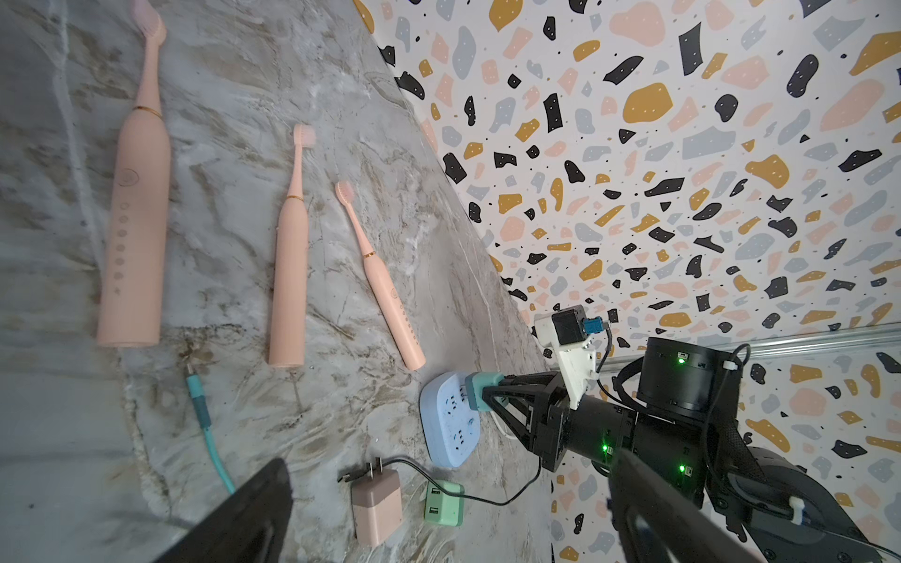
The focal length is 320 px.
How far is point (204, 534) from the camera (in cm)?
6.7
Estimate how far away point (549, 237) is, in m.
0.682
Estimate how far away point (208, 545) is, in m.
0.064
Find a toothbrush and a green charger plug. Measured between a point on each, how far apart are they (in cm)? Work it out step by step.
Toothbrush: at (377, 272), depth ≈ 34.5 cm
Green charger plug: at (442, 507), depth ≈ 35.1 cm
Gap in the image plane ≈ 25.4 cm
Depth gap = 35.1 − 34.5 = 0.6 cm
Straight-line distance = √(gap in the image plane² + depth gap²) = √(25.4² + 0.6²) = 25.4 cm
